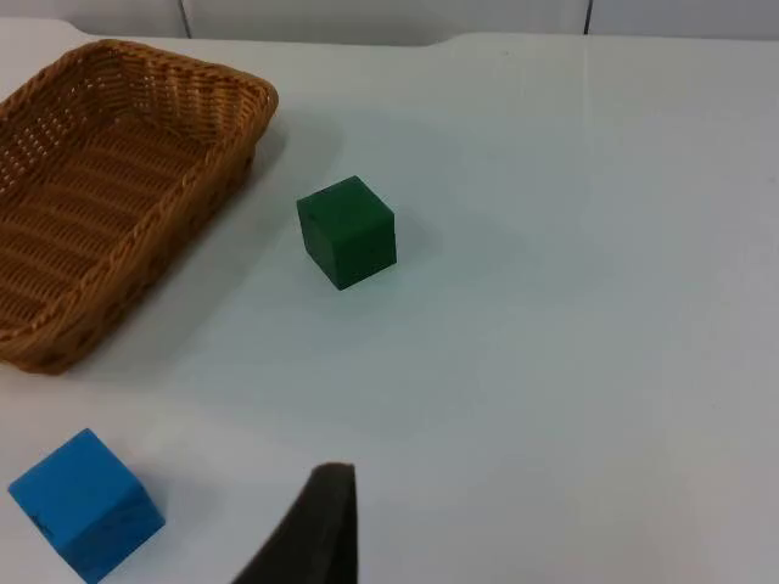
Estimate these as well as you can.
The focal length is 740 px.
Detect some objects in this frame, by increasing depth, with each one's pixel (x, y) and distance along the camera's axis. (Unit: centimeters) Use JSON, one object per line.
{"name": "blue cube", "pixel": [85, 503], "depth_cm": 37.1}
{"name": "green cube", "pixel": [347, 230], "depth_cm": 48.6}
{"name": "brown wicker basket", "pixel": [115, 155], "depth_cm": 60.5}

